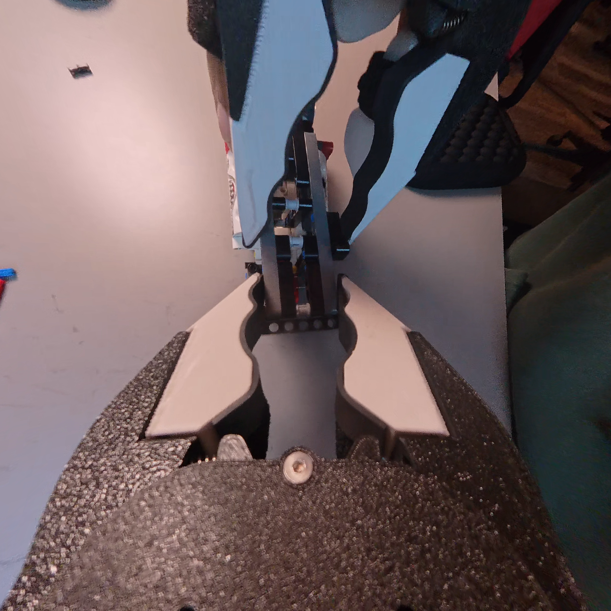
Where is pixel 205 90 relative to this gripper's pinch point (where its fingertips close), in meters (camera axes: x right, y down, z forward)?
(-0.096, -0.193, 0.094)

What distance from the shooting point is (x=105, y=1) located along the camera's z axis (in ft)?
0.823

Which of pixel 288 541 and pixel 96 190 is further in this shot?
pixel 96 190

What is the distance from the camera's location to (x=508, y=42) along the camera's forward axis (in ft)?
0.303

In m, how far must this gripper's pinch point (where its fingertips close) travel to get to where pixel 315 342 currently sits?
0.065

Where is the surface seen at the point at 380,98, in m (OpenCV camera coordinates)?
(0.031, -0.086, 0.106)

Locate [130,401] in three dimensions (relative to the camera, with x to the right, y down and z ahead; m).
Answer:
(-0.047, 0.026, 0.069)

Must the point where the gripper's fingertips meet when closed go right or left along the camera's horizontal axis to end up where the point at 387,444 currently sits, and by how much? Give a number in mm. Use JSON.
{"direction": "right", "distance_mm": 21}

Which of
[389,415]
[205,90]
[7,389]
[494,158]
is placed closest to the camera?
[389,415]

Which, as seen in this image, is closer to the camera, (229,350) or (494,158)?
(229,350)

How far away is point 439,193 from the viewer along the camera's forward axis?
0.271 metres

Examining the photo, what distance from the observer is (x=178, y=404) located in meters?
0.068

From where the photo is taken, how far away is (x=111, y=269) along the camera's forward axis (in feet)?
0.608

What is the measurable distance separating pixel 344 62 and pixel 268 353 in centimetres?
34.2

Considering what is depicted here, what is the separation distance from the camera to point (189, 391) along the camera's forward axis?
0.072m

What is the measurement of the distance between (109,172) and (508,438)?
0.941 ft

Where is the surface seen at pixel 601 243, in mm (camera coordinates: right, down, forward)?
(221, -46, 191)

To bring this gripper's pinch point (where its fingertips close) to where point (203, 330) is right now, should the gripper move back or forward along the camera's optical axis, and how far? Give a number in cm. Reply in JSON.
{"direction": "back", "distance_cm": 5.8}

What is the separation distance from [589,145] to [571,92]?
0.766 m

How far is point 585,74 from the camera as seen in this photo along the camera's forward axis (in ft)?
5.999

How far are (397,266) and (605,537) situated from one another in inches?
8.69

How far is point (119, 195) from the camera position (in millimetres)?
202

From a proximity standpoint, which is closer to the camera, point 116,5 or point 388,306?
point 388,306

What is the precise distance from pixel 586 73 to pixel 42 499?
3266 mm

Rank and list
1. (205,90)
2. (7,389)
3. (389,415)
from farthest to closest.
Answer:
1. (205,90)
2. (7,389)
3. (389,415)

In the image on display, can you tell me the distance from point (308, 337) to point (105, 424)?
0.146 metres

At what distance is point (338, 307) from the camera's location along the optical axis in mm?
129
